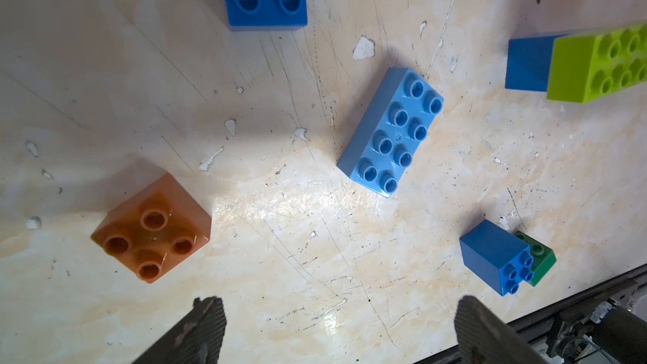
A gripper closing on the lego brick at (390, 133) needs an opening of about 35 millimetres.
The z-distance from the camera to the lego brick at (390, 133) is 141 millimetres.
